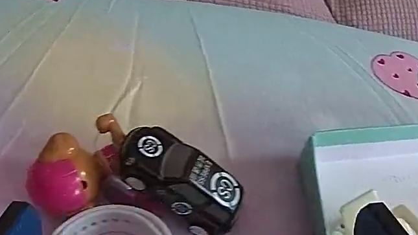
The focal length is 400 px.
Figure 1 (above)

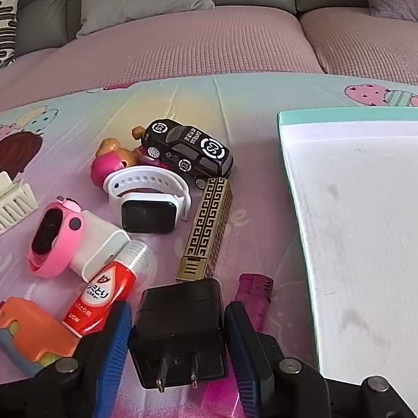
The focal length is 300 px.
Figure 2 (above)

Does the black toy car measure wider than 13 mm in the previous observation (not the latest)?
yes

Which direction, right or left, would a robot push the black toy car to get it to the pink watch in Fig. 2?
left

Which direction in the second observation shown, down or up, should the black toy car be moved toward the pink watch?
down

